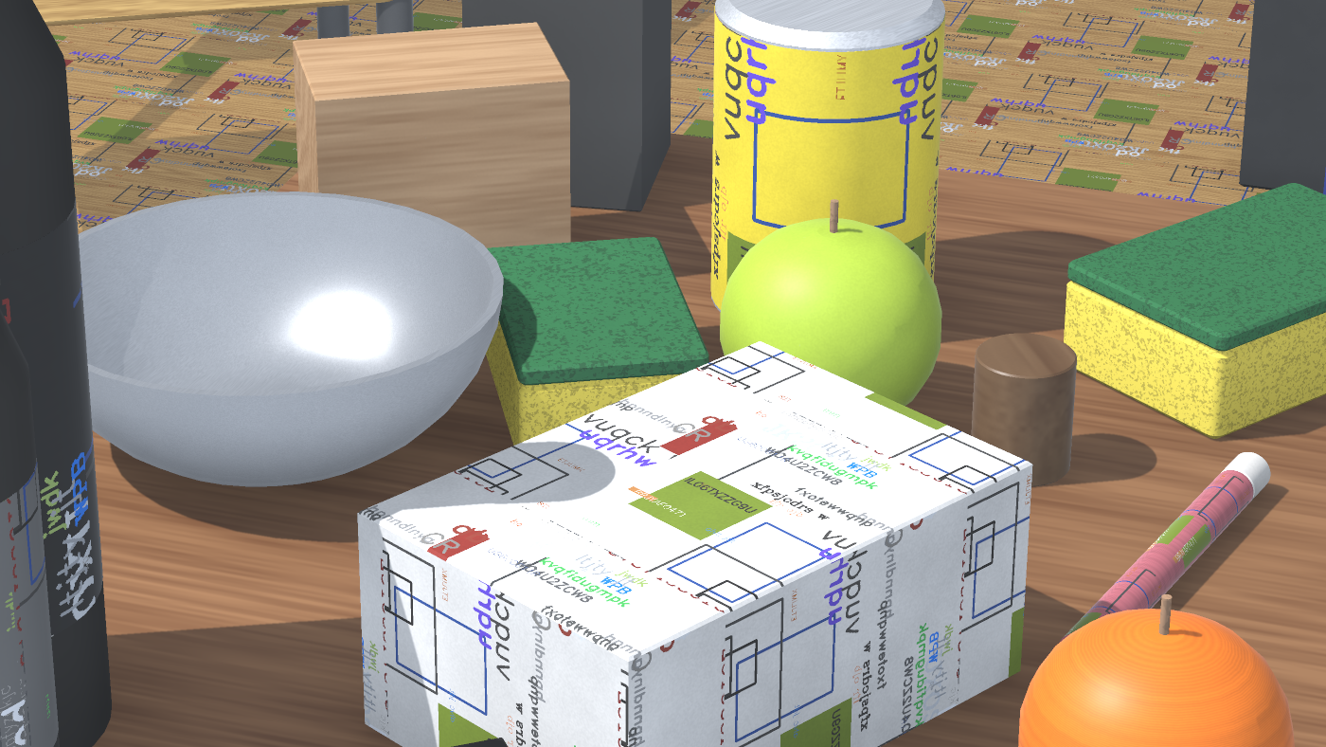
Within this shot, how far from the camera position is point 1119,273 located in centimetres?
113.8

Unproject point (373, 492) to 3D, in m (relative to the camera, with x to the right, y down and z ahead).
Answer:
(-0.087, 0.036, 1.082)

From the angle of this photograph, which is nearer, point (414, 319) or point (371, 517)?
point (371, 517)

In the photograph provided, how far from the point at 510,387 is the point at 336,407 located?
0.268 feet

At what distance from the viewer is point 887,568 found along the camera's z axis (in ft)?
3.055

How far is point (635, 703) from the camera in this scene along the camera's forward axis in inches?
34.49

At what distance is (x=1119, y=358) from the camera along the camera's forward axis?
3.733ft

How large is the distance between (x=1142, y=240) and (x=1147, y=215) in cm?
11.1

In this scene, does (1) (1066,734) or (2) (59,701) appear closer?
(1) (1066,734)

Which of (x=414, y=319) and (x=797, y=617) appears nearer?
(x=797, y=617)

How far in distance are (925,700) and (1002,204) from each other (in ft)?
1.154

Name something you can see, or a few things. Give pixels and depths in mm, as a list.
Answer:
- bowl (279, 329): 1153 mm

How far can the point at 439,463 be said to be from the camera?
1.099 metres

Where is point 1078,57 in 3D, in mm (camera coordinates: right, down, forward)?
(438, -333, 3792)

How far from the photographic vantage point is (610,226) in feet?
4.130

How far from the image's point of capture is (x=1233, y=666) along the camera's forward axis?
0.880 m

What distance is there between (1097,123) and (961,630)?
8.883 ft

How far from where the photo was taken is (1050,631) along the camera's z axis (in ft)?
3.317
